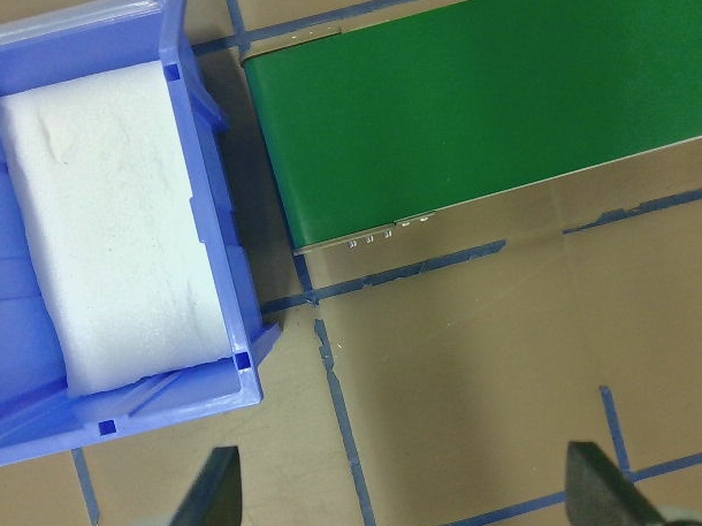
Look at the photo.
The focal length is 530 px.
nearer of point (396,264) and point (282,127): point (282,127)
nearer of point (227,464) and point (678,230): point (227,464)
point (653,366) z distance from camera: 48.9 cm
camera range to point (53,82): 45.2 cm
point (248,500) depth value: 49.0 cm
